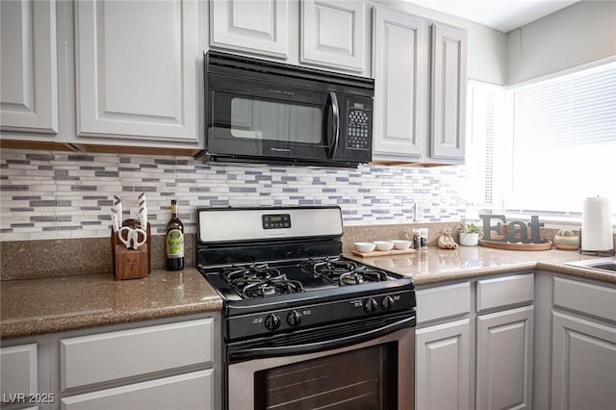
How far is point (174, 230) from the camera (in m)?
1.68
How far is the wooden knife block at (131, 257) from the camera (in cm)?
150.3
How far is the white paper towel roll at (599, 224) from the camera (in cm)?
210.4
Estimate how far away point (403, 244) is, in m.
2.28
